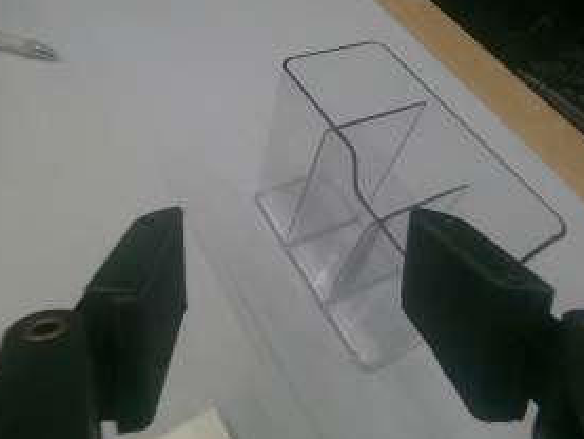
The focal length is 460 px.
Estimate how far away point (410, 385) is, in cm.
23.5
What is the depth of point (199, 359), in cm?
22.7
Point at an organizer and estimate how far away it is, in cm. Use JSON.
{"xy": [376, 155], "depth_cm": 24.4}
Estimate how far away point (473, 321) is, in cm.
7.7
